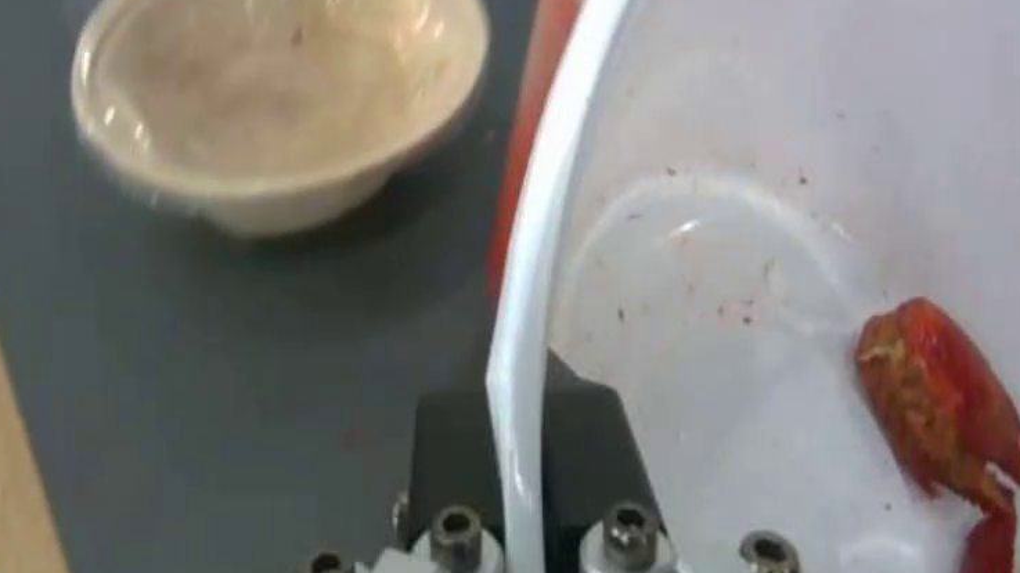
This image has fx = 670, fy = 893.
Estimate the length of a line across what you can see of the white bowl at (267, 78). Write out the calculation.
True span ~ 21.7 cm
Edges: (86, 143), (482, 3)
Apparent span = sqrt((482 - 86)**2 + (143 - 3)**2) = 420 px
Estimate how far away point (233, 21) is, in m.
0.375
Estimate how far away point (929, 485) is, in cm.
18.5
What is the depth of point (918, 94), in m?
0.180
